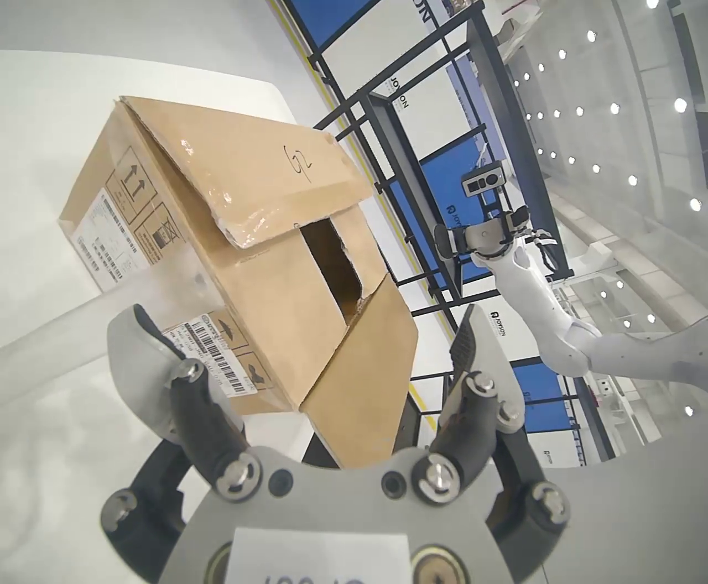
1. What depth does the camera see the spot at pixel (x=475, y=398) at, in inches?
2.9 in
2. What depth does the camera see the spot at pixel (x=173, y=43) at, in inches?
48.5 in
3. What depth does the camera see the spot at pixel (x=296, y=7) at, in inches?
90.8 in
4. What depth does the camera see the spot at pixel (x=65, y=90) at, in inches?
10.0 in
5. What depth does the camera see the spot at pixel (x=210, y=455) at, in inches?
2.4 in
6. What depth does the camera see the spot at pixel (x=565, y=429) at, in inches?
130.4 in
